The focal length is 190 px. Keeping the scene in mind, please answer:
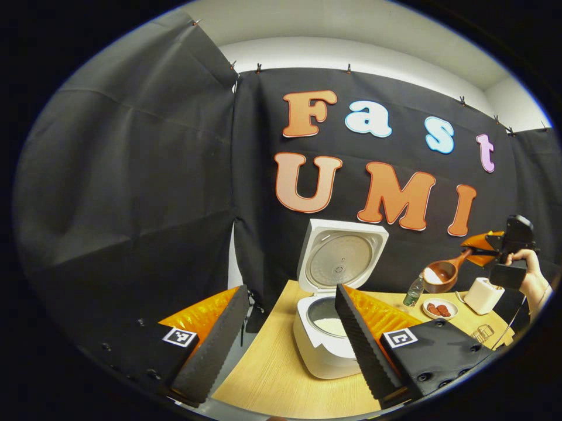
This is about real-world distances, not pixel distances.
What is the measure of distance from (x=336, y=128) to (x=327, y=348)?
3.022 ft

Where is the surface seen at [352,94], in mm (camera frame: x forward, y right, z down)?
(733, 358, -682)

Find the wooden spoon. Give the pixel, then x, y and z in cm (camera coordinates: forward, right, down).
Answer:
(442,273), at (23.0, 30.0, 13.4)

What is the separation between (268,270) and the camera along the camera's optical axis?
1.073 m

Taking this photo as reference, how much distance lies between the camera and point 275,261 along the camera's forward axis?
3.382ft

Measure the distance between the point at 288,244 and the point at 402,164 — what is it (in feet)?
2.387

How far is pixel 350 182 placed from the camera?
787 mm

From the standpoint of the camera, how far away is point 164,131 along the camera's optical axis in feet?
1.563

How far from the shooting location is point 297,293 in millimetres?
734

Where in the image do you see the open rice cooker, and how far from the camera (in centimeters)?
[325,344], 24.6 centimeters

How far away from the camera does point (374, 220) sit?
770 mm

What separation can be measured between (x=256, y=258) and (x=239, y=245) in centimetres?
13.4

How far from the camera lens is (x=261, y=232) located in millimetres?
1036

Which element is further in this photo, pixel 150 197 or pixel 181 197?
pixel 181 197

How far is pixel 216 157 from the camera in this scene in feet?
2.672

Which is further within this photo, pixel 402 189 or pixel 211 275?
pixel 211 275

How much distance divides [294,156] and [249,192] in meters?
0.318

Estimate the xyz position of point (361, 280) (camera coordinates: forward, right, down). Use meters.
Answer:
(0.488, 0.240, 0.239)

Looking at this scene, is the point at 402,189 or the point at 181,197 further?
the point at 402,189

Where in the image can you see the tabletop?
(278, 375)
